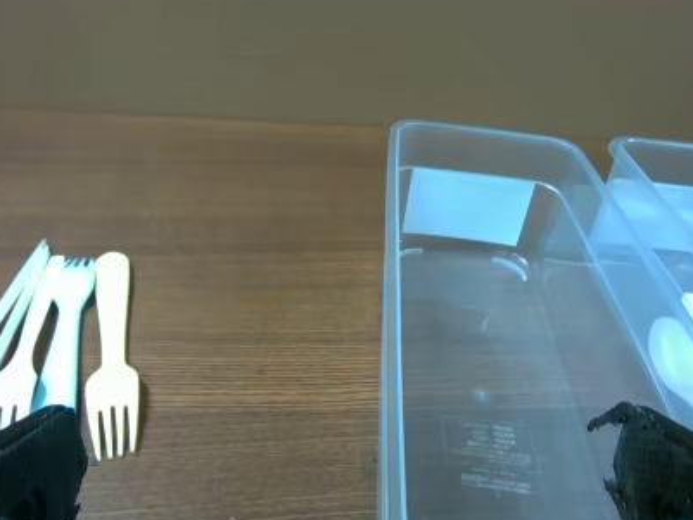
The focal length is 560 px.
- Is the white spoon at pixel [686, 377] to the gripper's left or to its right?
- Right
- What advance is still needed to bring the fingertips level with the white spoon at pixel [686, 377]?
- 15.5 cm
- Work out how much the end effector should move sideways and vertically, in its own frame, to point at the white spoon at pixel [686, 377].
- Right by 17.3 cm / down by 12.0 cm
